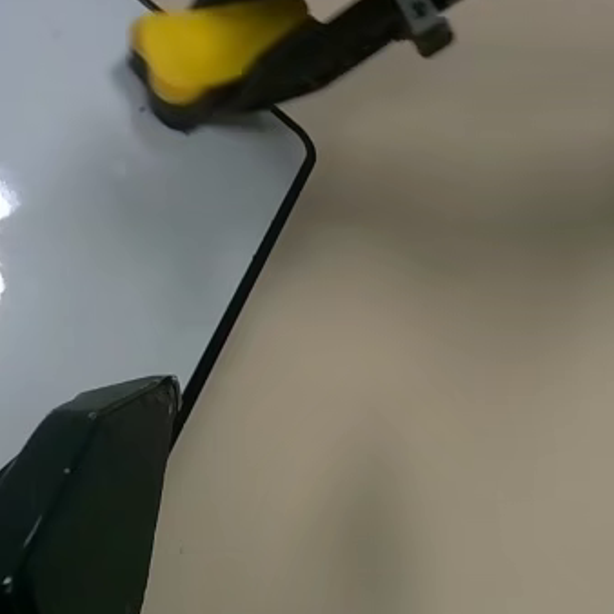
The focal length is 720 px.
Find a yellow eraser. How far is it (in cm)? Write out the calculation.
Location: (198, 49)
Endpoints: (216, 5), (228, 82)
Span in the image = sqrt((228 - 216)^2 + (82 - 5)^2) = 78 px
True span ≈ 2.6 cm
Distance from the camera = focal length * true span / span in the image = 720 * 2.6 / 78 = 24.0 cm
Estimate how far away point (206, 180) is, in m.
0.243
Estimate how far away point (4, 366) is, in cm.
17.5
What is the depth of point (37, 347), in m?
0.182
